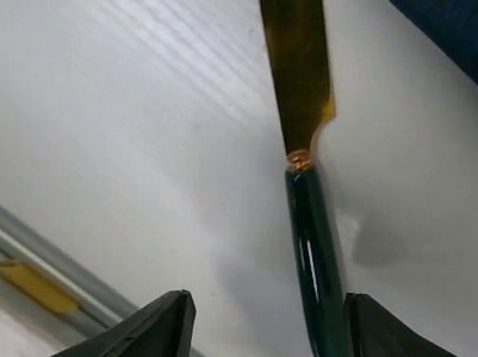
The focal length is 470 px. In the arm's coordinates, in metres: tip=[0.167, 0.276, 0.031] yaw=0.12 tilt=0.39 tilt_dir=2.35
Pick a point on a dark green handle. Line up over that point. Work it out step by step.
Dark green handle: at (316, 258)
Spot straight below the gripper: (282, 267)
Offset right in the image ≈ 0.013 m
Offset up in the image ≈ 0.011 m
Image right, in the arm's axes = (cos(yaw), sin(yaw)) = (cos(0.12), sin(0.12)) = (0.993, 0.120)
Image up, in the arm's axes = (-sin(yaw), cos(yaw)) = (-0.120, 0.993)
Move = offset right × image right + offset up × image up = 0.013 × (0.993, 0.120) + 0.011 × (-0.120, 0.993) = (0.012, 0.012) m
New position = tip + move = (0.167, 0.276) + (0.012, 0.012) = (0.179, 0.288) m
Length of the move = √(0.012² + 0.012²) = 0.017 m
Lined up to begin with (within 0.02 m)? 0.017 < 0.02, so yes
